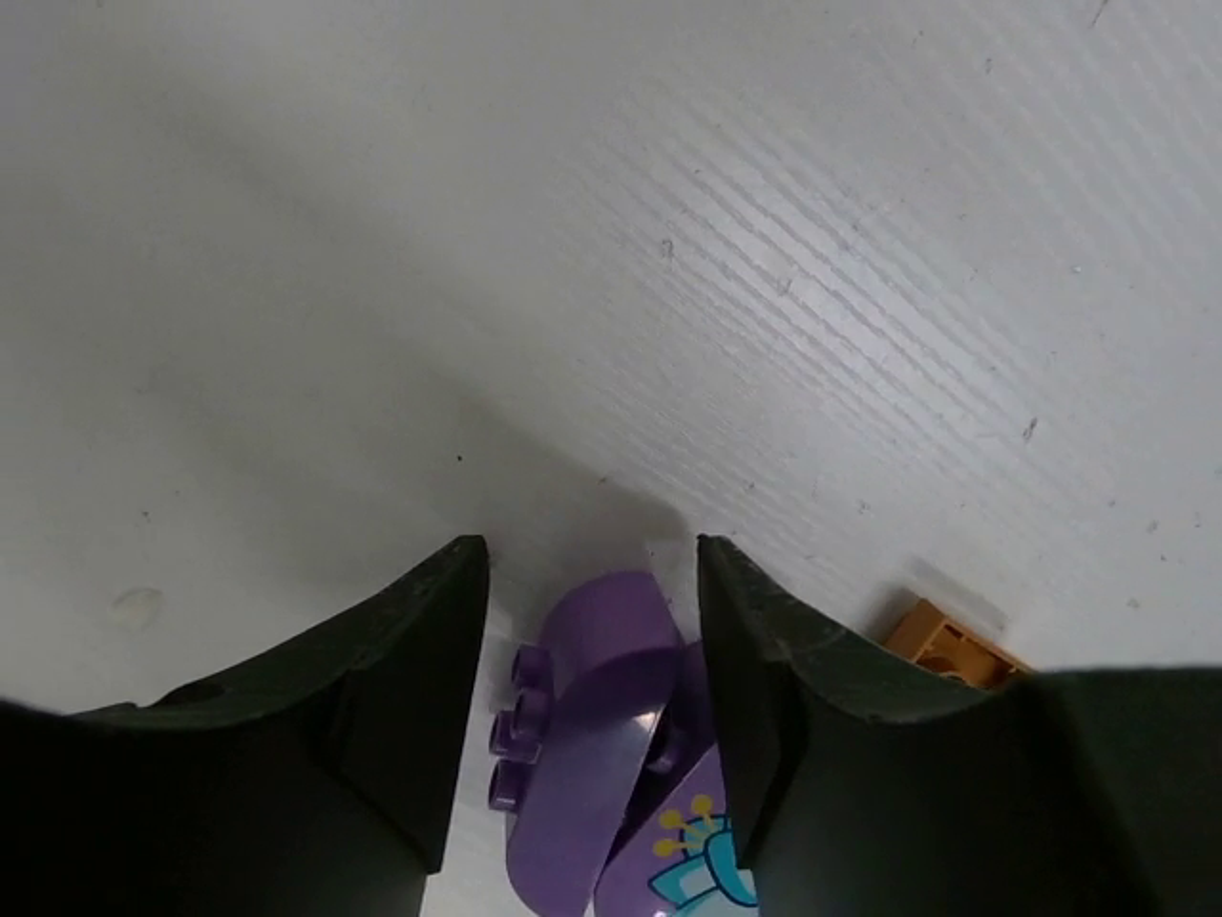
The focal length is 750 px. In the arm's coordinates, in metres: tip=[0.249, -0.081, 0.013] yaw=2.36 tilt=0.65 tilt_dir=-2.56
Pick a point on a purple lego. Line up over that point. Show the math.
Purple lego: pixel (596, 682)
Going straight down, the gripper lands at: (585, 544)
Offset right in the image ≈ -0.001 m
Offset up in the image ≈ -0.016 m
Image right, in the arm's axes = (cos(yaw), sin(yaw)) = (cos(2.36), sin(2.36)) = (-0.710, 0.704)
Image up, in the arm's axes = (-sin(yaw), cos(yaw)) = (-0.704, -0.710)
Move = offset right × image right + offset up × image up = -0.001 × (-0.710, 0.704) + (-0.016) × (-0.704, -0.710) = (0.012, 0.011) m
Target = tip + move = (0.249, -0.081) + (0.012, 0.011) = (0.261, -0.070) m
Length of the move = √(0.012² + 0.011²) = 0.016 m
Lined up before the move (within 0.02 m)? 0.016 < 0.02, so yes
